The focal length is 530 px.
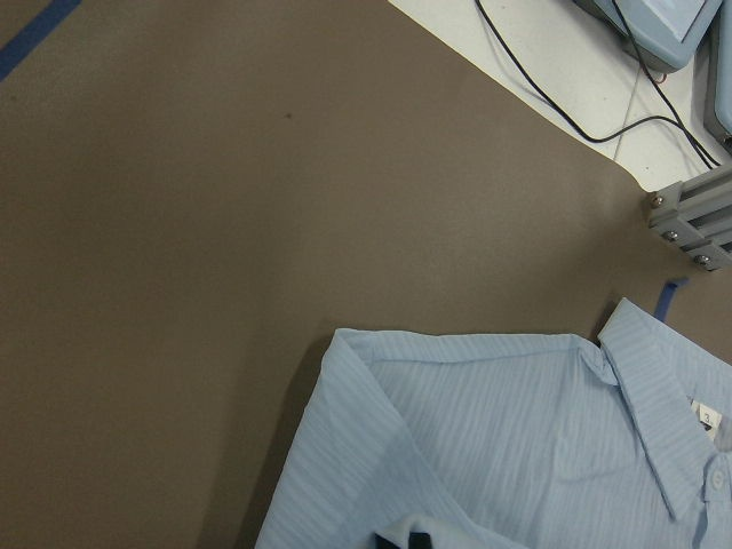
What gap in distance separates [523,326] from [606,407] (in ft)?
0.243

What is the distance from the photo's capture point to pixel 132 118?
0.262 metres

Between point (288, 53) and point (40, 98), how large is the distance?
13.1 cm

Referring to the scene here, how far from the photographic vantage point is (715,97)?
23.99 inches

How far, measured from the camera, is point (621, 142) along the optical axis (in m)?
0.559

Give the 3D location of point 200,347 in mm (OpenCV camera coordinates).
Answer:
(-77, 32, 246)

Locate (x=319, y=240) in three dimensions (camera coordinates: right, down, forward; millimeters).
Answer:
(-25, -20, 284)

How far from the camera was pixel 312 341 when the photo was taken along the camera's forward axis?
0.268 meters

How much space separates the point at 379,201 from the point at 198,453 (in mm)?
161

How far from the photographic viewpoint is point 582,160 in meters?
0.374

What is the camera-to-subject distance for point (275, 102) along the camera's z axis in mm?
295

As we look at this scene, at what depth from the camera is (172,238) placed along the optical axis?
254mm

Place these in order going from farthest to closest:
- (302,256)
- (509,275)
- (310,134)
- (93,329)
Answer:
(509,275) > (310,134) > (302,256) > (93,329)

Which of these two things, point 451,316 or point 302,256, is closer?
point 302,256

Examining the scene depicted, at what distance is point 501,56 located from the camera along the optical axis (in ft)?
1.722

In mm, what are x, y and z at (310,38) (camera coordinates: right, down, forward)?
(-33, -142, 315)

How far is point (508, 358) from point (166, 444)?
0.188m

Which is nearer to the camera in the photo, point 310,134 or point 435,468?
point 435,468

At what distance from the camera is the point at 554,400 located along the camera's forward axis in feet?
1.025

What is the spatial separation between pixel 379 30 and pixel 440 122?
7.1 cm

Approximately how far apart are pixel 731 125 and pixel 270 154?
1.864 ft

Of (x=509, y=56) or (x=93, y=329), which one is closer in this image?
(x=93, y=329)

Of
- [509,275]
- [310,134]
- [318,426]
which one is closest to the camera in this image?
[318,426]
